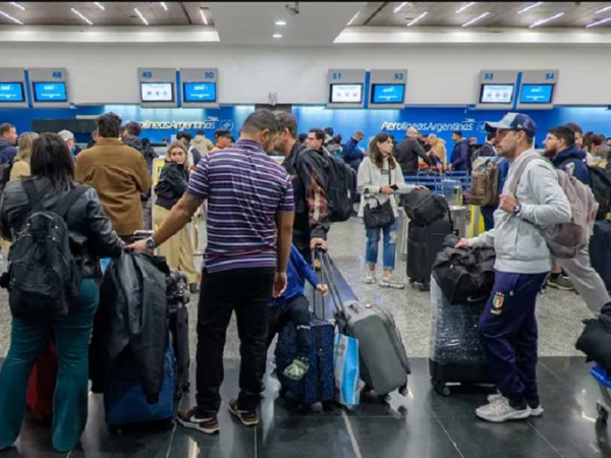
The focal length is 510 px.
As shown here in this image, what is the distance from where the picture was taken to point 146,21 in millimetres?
11221

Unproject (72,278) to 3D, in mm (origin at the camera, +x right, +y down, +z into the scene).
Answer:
(-1114, 236, 2349)

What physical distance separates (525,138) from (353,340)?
5.11ft

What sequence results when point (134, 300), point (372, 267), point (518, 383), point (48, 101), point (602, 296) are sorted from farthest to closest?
point (48, 101) > point (372, 267) > point (602, 296) > point (518, 383) > point (134, 300)

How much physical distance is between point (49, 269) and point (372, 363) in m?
1.93

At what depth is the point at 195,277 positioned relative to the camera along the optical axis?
18.1 feet

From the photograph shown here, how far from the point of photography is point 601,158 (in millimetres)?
10456

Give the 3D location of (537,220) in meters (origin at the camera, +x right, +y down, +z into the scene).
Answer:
(1.26, -0.05, 2.88)

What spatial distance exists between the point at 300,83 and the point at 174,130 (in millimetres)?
3619

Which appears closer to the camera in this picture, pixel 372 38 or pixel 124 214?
pixel 124 214

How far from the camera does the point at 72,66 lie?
11.7 m

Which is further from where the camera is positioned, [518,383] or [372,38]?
[372,38]

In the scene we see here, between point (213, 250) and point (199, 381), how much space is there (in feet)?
2.55

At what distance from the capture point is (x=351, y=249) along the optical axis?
7832mm

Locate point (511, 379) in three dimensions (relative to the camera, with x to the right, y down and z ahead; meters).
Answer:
(1.21, 0.89, 3.11)

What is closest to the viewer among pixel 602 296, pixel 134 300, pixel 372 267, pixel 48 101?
pixel 134 300

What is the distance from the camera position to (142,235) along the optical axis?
326 centimetres

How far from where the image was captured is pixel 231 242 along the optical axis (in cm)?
260

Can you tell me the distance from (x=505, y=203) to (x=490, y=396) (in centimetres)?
125

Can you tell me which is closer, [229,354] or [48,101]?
[229,354]

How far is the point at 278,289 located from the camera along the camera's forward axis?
301 cm

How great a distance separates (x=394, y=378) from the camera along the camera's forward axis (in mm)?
3186

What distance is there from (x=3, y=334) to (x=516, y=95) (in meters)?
12.4
